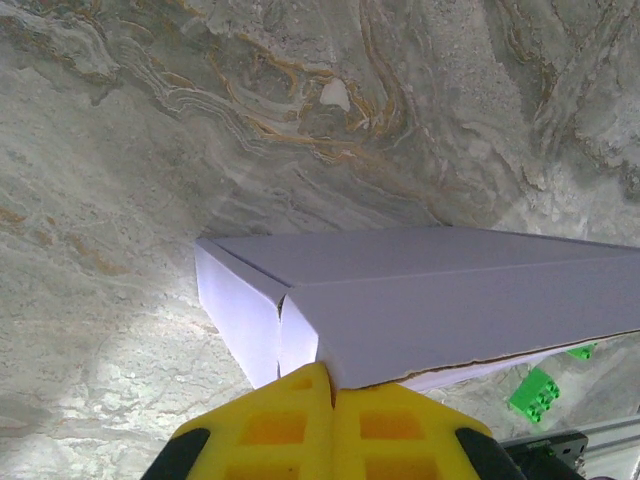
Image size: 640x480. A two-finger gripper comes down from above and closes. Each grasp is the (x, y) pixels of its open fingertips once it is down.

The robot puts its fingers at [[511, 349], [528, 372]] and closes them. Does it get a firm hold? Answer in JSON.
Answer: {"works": false, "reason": "misses"}

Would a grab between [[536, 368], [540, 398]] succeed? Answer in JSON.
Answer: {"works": true}

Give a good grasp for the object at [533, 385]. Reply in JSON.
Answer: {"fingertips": [[528, 422], [532, 362]]}

